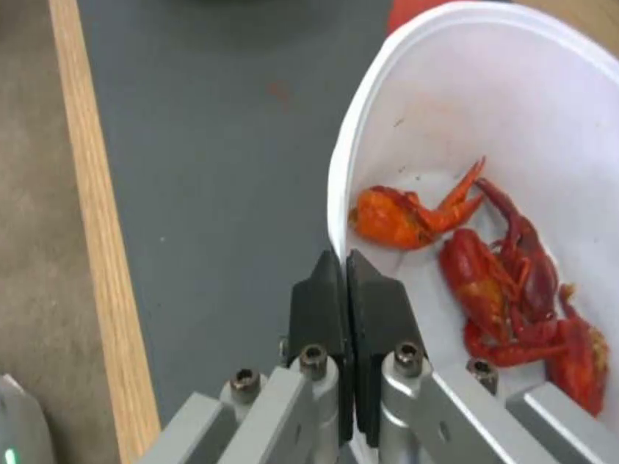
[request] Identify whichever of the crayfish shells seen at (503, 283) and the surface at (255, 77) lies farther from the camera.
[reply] surface at (255, 77)
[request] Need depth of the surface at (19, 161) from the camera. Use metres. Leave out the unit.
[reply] 1.072
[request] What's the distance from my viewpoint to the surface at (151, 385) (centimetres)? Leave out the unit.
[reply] 20.5
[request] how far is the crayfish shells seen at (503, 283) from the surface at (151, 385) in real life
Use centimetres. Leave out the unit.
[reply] 22.1
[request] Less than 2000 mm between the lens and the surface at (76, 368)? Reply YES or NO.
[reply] YES
